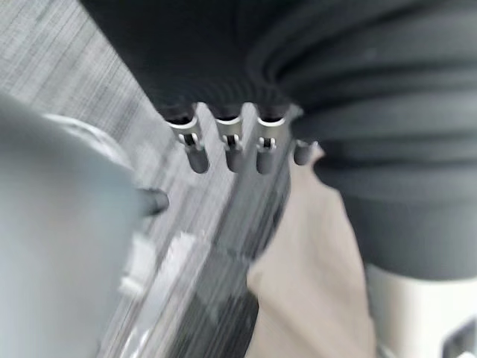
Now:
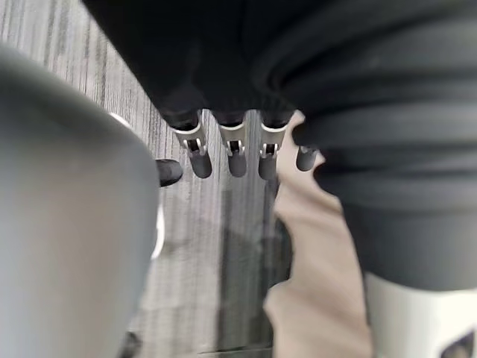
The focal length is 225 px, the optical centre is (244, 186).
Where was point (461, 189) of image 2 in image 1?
moved
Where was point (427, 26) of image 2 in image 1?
on the gripper
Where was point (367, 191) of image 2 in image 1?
on the gripper
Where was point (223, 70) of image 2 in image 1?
on the gripper
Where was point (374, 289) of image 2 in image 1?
on the gripper
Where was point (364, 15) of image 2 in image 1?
on the gripper
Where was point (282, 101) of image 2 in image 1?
on the gripper
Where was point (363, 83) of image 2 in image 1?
on the gripper
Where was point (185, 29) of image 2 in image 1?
on the gripper
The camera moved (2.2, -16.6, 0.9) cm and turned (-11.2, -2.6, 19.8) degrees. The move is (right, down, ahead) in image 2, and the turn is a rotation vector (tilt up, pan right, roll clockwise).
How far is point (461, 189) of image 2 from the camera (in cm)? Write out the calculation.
Match in image 1: it moved, so can't triangulate
Depth by eye ≈ 5.2 cm
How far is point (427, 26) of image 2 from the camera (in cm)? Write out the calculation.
Match in image 1: it moves with the camera, so can't triangulate
Depth by eye ≈ 4.1 cm
